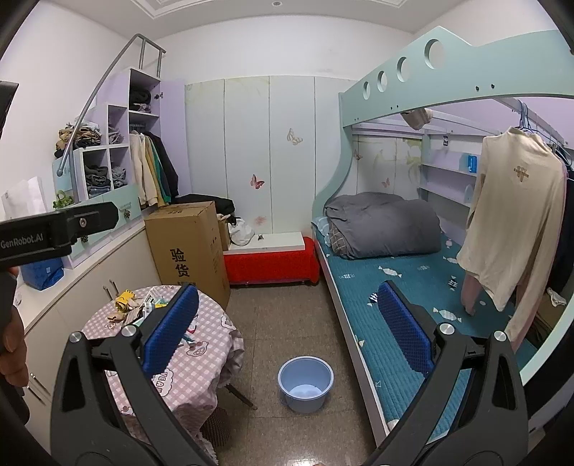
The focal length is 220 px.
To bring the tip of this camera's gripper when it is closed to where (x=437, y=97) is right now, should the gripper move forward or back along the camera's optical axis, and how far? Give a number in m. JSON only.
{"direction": "forward", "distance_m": 0.423}

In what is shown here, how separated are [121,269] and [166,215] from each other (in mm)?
470

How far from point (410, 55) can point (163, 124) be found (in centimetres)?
193.0

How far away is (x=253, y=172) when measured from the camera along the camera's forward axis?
1933 millimetres

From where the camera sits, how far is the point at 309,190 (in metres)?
2.009

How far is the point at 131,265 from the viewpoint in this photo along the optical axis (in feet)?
3.642

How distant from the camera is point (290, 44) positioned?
1570mm

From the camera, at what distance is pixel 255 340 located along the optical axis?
1329 mm

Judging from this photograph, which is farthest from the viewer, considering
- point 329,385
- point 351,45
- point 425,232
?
point 351,45

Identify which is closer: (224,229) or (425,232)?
(425,232)

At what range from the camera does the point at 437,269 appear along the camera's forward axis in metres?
1.232

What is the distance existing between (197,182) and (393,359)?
6.526 ft

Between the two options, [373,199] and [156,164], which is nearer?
[156,164]

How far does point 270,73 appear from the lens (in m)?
1.662

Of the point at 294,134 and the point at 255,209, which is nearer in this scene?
the point at 294,134

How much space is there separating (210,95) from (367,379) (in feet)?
7.405

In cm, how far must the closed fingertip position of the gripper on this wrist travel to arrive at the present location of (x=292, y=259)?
169.6

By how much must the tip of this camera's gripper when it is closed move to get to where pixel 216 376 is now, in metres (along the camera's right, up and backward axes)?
(-0.175, -0.340, -0.288)

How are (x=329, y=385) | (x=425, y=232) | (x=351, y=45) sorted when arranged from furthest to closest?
1. (x=351, y=45)
2. (x=425, y=232)
3. (x=329, y=385)

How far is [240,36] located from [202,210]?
1.686 m

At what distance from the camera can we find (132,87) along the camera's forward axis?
4.196ft

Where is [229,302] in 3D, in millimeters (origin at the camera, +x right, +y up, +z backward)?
(-497, -686, -1737)

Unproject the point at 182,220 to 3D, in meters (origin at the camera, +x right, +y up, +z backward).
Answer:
(-0.659, -0.001, -1.270)

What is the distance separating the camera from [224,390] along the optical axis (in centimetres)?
92.8

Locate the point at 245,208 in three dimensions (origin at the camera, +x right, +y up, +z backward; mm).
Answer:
(-400, 119, -2031)

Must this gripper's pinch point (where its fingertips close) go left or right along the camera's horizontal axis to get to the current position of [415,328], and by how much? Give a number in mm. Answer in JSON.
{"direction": "right", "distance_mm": 49}

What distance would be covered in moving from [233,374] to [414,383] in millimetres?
641
